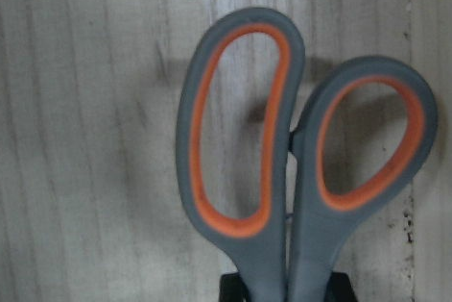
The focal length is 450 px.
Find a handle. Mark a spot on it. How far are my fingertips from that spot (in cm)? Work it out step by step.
Where the fingertips would meet: at (283, 301), depth ≈ 16.0 cm
Handle: at (251, 240), depth ≈ 13.7 cm
Ahead = object depth - fingertip depth = 13.7 - 16.0 = -2.3 cm
Right of the fingertips ≈ -1.1 cm
Down from the fingertips ≈ -2.7 cm
Total distance = sqrt(ahead^2 + right^2 + down^2) = sqrt((-2.3)^2 + (-1.1)^2 + (-2.7)^2) = 3.7 cm
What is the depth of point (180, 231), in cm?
17.0
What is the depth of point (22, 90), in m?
0.16
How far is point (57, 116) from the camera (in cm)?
16.1
